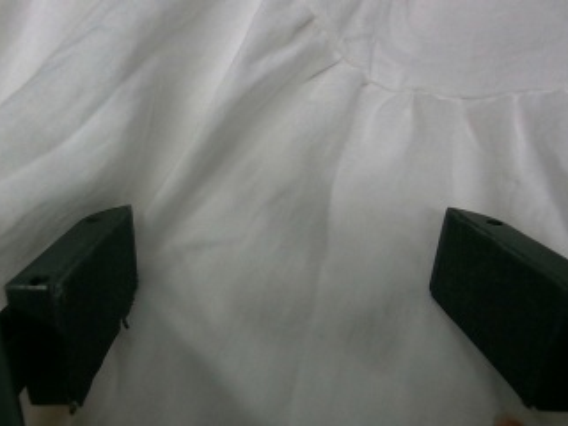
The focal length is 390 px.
Prompt: What's the depth of point (547, 318) in this frame?
[A] 1.1 inches
[B] 1.8 inches
[C] 2.9 inches
[D] 0.7 inches
Response: [C] 2.9 inches

Prompt: What's the depth of point (467, 203) in this frame?
[A] 4.2 inches
[B] 5.9 inches
Response: [B] 5.9 inches

Prompt: What's the depth of point (54, 309) in this frame?
[A] 2.5 inches
[B] 1.4 inches
Response: [A] 2.5 inches

